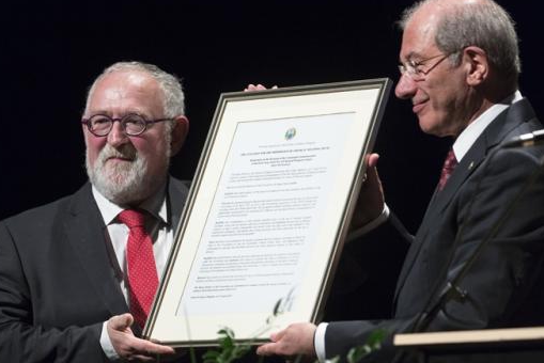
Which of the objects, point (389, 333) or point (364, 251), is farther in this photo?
point (364, 251)

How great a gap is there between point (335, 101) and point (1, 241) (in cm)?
141

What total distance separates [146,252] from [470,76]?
148 cm

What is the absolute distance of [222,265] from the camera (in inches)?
307

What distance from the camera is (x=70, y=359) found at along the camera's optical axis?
325 inches

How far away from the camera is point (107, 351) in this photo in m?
8.15

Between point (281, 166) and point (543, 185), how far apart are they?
1230 millimetres

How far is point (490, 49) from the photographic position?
772 centimetres

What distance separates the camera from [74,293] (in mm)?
8552

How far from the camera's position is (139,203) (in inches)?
356

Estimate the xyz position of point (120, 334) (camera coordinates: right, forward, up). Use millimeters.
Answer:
(-439, 7966, -444)

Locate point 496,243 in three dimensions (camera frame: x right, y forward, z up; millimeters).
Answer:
(551, 6758, -153)

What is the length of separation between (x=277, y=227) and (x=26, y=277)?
4.09 ft

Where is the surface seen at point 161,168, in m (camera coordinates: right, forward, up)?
(-0.37, 9.16, 0.04)

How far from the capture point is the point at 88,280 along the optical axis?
8560mm

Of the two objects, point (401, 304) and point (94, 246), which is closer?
point (401, 304)

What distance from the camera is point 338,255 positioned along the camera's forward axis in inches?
291

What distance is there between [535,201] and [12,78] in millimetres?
4534

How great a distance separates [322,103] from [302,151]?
215 millimetres

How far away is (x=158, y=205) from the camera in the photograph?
9077mm
